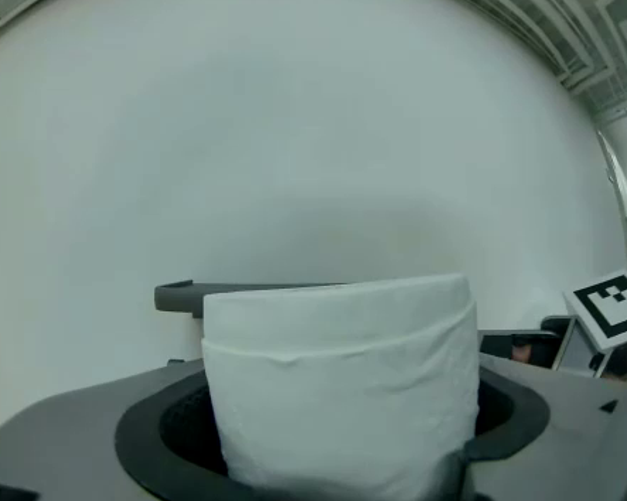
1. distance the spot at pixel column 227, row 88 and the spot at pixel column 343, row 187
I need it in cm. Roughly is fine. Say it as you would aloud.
Twenty-five centimetres
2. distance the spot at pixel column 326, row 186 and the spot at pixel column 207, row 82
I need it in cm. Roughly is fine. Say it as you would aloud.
Twenty-seven centimetres
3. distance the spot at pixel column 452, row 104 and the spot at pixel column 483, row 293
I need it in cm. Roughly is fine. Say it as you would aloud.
Forty centimetres
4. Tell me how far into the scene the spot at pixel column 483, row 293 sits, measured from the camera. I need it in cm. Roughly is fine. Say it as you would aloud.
Thirty-one centimetres
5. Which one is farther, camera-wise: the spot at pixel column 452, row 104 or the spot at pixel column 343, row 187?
The spot at pixel column 452, row 104
